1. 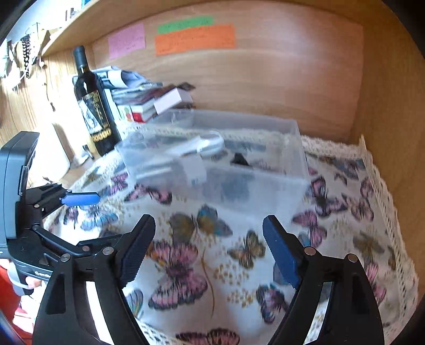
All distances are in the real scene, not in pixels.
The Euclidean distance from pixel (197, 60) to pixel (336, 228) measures 17.0 inches.
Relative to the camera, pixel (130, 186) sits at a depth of 10.0 inches.
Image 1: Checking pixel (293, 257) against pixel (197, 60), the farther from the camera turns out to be pixel (197, 60).
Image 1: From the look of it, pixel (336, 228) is 6.4 inches from the camera.
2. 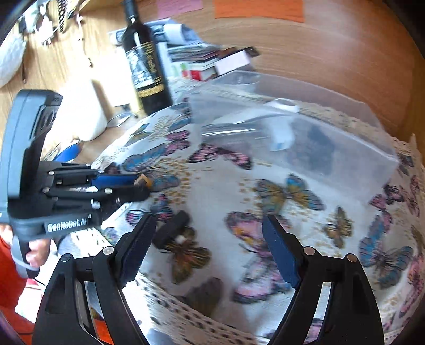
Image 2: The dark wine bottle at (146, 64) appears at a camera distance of 9.6 inches.
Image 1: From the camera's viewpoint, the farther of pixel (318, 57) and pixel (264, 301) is pixel (318, 57).
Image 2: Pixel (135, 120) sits 13.2 inches from the camera.
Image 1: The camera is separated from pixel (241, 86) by 13.4 inches.
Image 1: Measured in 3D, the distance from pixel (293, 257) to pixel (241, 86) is 14.7 inches.
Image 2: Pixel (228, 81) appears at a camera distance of 10.5 inches.
